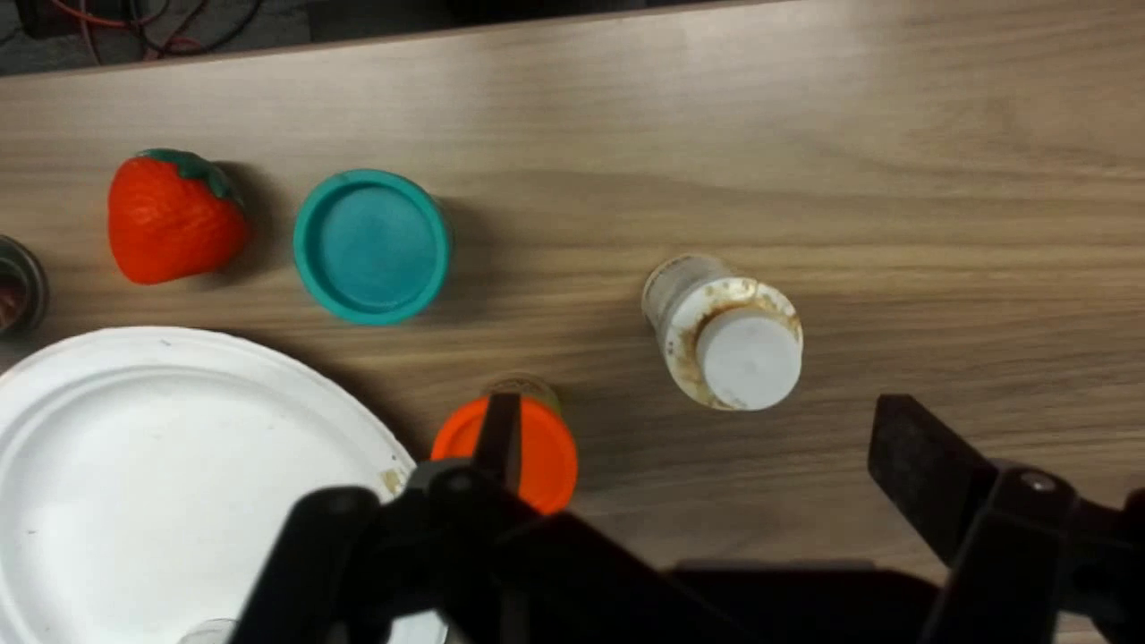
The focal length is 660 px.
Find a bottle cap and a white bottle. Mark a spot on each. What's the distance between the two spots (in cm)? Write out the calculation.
Bottle cap: at (749, 351), depth ≈ 17.8 cm
White bottle: at (725, 320), depth ≈ 17.9 cm
Offset in the image plane ≈ 1.0 cm
Depth offset = 17.9 - 17.8 = 0.1 cm
Total distance = √(offset in the image plane² + depth offset²) = √(1.0² + 0.1²) = 1.0 cm
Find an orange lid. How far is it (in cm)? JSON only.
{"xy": [547, 486], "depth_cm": 23.2}
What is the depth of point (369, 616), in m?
0.10
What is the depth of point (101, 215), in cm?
26.7
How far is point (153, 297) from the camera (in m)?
0.27
